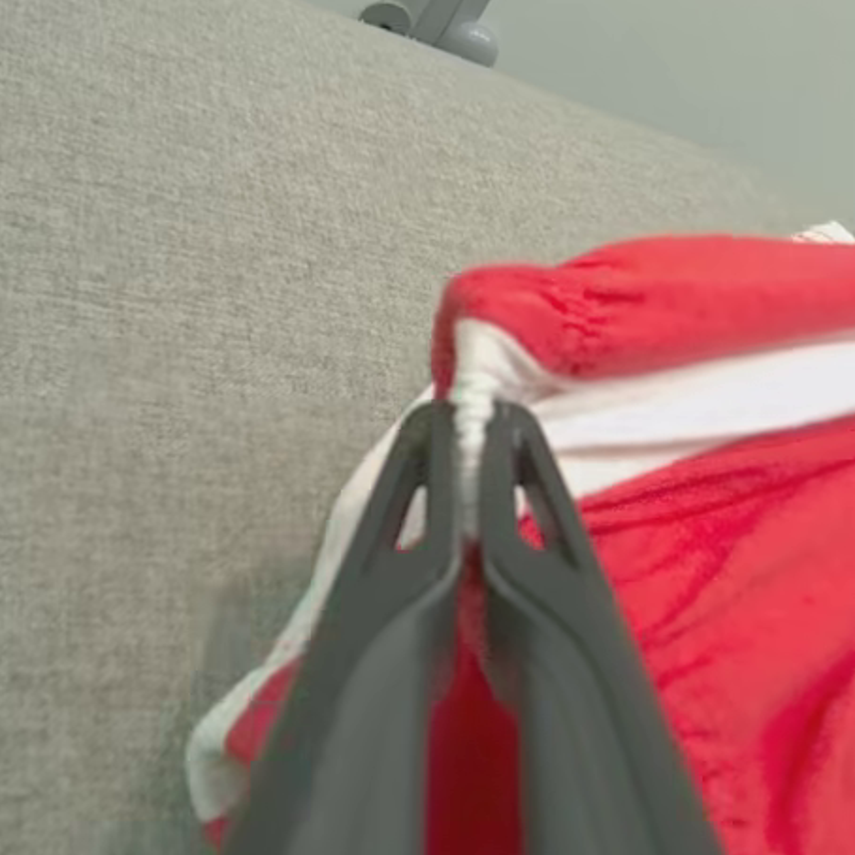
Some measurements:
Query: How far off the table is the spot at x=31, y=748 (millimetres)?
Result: 0 millimeters.
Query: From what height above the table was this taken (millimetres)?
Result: 138 millimeters.
